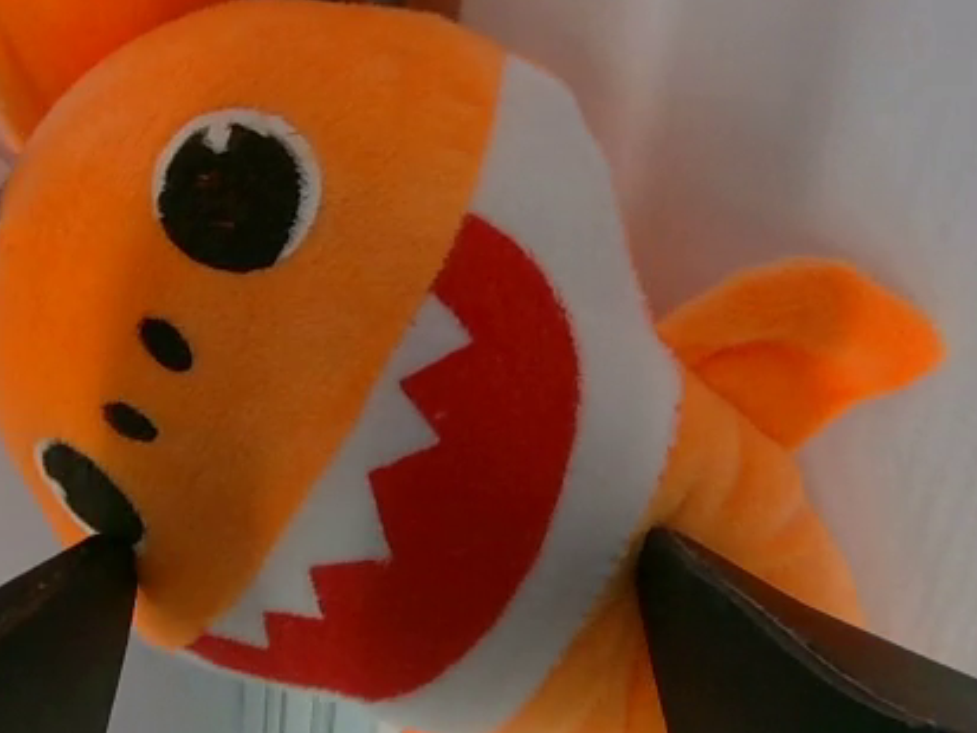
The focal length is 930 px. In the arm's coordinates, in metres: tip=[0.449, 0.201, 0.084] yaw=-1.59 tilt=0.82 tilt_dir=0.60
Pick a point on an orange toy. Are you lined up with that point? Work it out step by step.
Orange toy: at (320, 344)
Spot straight below the gripper: (382, 557)
Error right in the picture ≈ 0.004 m
Error up in the picture ≈ 0.037 m
Picture right, in the arm's axes = (cos(yaw), sin(yaw)) = (cos(-1.59), sin(-1.59)) = (-0.019, -1.000)
Picture up, in the arm's axes = (-sin(yaw), cos(yaw)) = (1.000, -0.019)
Move = error right · picture right + error up · picture up = 0.004 · (-0.019, -1.000) + 0.037 · (1.000, -0.019) = (0.037, -0.005) m
New position = tip + move = (0.449, 0.201) + (0.037, -0.005) = (0.486, 0.196) m
Distance to move = √(0.037² + (-0.005)²) = 0.037 m
Lined up (within 0.02 m)? 0.037 ≥ 0.02, so no
